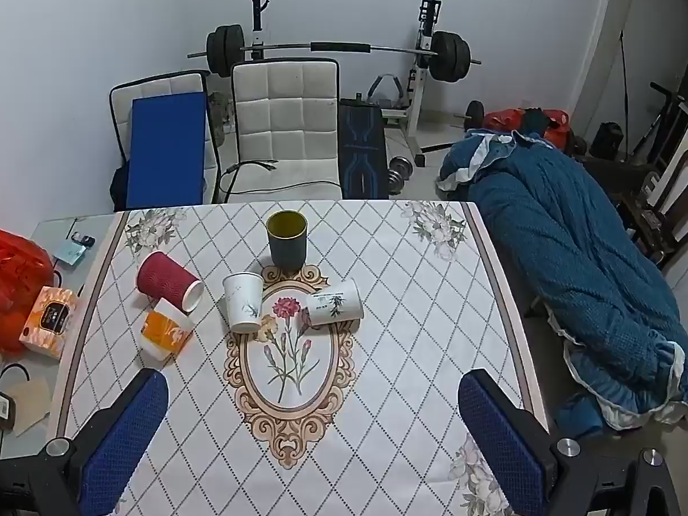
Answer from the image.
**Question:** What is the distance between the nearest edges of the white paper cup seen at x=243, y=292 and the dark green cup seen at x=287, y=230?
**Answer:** ~5.4 centimetres.

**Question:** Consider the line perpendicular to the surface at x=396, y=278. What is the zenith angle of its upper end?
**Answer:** ~0 degrees.

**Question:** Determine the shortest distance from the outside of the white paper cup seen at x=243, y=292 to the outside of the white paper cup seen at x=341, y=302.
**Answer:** ~7.5 centimetres.

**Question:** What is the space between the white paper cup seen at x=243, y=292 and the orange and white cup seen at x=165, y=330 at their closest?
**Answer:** ~6.2 centimetres.

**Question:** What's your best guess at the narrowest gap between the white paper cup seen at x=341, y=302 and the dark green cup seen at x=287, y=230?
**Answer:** ~8.9 centimetres.

